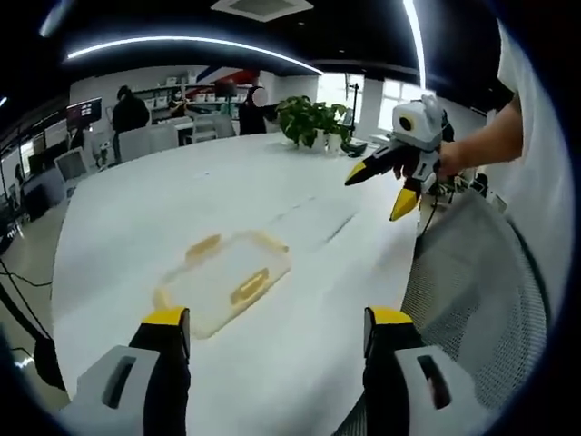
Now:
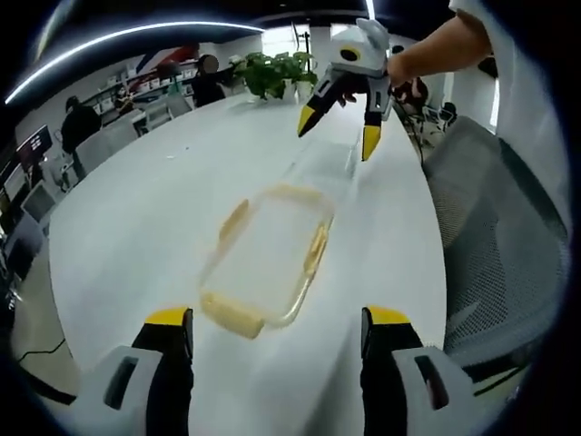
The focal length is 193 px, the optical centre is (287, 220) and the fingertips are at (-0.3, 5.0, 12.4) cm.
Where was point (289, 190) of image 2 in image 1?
[259, 237]
